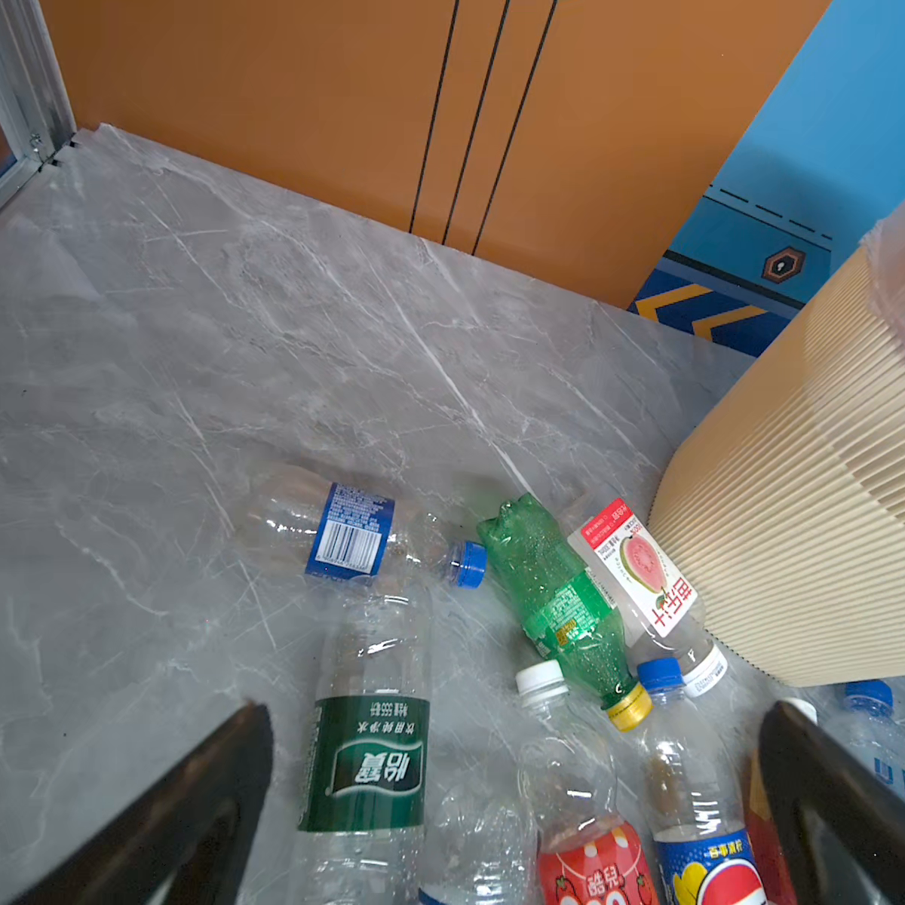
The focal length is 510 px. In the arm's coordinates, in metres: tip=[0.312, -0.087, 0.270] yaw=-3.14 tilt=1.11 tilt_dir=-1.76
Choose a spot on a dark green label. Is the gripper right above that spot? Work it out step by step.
Dark green label: at (369, 753)
Where the gripper would land: (369, 792)
Gap right in the image ≈ -0.003 m
Gap up in the image ≈ 0.015 m
Image right, in the arm's axes = (cos(yaw), sin(yaw)) = (cos(-3.14), sin(-3.14)) = (-1.000, -0.002)
Image up, in the arm's axes = (-sin(yaw), cos(yaw)) = (0.002, -1.000)
Move = gap right × image right + gap up × image up = -0.003 × (-1.000, -0.002) + 0.015 × (0.002, -1.000) = (0.003, -0.015) m
New position = tip + move = (0.312, -0.087) + (0.003, -0.015) = (0.315, -0.102) m
Length of the move = √(0.003² + (-0.015)²) = 0.015 m
Lined up (within 0.02 m)? 0.015 < 0.02, so yes
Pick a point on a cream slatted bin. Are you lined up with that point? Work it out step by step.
Cream slatted bin: at (831, 510)
Where the gripper would land: (369, 792)
Gap right in the image ≈ 0.228 m
Gap up in the image ≈ 0.126 m
Image right, in the arm's axes = (cos(yaw), sin(yaw)) = (cos(-3.14), sin(-3.14)) = (-1.000, -0.002)
Image up, in the arm's axes = (-sin(yaw), cos(yaw)) = (0.002, -1.000)
Move = gap right × image right + gap up × image up = 0.228 × (-1.000, -0.002) + 0.126 × (0.002, -1.000) = (-0.228, -0.126) m
New position = tip + move = (0.312, -0.087) + (-0.228, -0.126) = (0.084, -0.213) m
Length of the move = √((-0.228)² + (-0.126)²) = 0.260 m
Lined up (within 0.02 m)? 0.260 ≥ 0.02, so no
